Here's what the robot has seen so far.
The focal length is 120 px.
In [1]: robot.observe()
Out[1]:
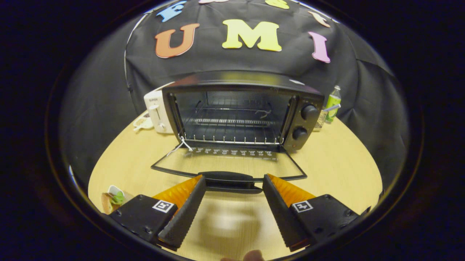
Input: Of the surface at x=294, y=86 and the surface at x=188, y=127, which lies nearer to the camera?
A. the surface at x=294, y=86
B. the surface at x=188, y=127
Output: A
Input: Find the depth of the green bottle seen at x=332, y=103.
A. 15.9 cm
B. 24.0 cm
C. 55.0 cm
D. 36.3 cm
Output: D
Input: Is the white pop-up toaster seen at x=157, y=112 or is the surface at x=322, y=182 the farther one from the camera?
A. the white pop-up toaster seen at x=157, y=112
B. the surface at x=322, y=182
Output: A
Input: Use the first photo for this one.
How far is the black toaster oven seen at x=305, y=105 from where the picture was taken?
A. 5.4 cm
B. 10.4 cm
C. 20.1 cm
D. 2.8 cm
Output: C
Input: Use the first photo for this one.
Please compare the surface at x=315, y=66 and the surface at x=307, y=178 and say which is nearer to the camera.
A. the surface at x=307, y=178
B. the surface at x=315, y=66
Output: A
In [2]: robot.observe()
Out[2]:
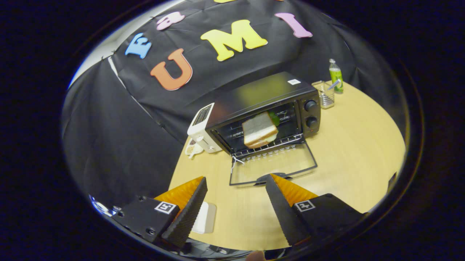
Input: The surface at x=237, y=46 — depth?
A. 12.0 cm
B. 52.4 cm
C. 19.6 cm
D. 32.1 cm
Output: B
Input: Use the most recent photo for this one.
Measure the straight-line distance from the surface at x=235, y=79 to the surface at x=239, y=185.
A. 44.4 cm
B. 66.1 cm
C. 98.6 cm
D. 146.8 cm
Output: B
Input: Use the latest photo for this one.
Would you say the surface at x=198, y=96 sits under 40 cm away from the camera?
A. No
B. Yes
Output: A
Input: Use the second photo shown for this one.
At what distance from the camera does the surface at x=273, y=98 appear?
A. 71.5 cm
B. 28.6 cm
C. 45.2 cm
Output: B
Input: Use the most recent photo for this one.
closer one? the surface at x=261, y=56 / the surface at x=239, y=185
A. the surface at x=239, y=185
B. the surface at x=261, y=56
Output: A
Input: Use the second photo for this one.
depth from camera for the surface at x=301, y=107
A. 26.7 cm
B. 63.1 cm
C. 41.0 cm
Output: A
